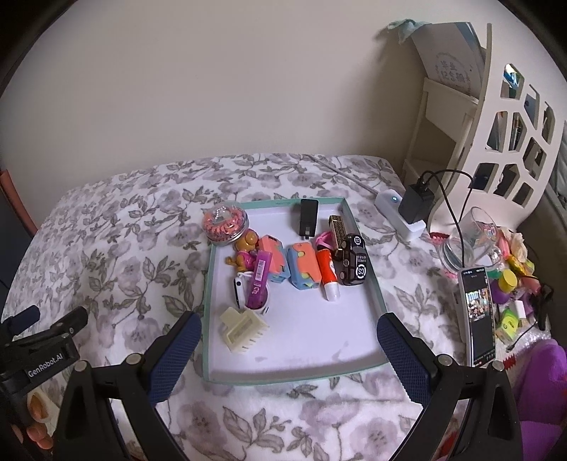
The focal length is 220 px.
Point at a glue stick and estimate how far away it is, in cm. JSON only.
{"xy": [327, 274], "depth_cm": 29.6}
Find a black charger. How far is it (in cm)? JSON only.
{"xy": [308, 216], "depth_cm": 34.5}
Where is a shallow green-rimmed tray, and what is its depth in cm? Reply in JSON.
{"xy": [371, 294], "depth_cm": 29.5}
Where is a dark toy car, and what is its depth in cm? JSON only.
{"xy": [353, 261], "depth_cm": 28.6}
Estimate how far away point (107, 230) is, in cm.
39.4
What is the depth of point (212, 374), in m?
0.23
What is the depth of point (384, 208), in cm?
40.0
